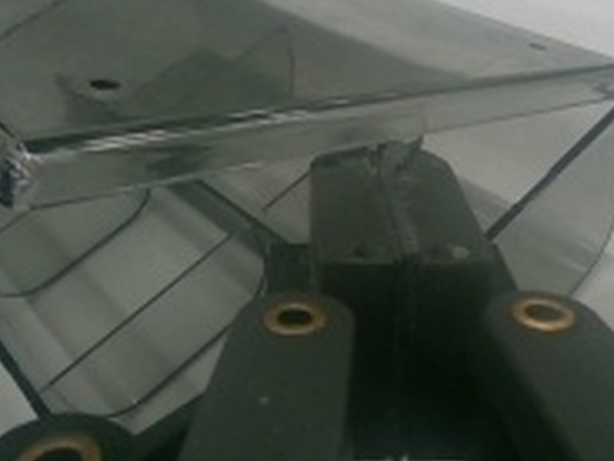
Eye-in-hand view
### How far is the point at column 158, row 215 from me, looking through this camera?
The point at column 158, row 215 sits about 0.22 metres away.

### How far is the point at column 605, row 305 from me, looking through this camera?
The point at column 605, row 305 sits about 0.16 metres away.

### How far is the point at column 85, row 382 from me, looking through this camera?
The point at column 85, row 382 sits about 0.18 metres away.

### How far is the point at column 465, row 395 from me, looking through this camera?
The point at column 465, row 395 sits about 0.08 metres away.

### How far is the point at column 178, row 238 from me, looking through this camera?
The point at column 178, row 238 sits about 0.21 metres away.

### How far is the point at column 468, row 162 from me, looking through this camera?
The point at column 468, row 162 sits about 0.20 metres away.

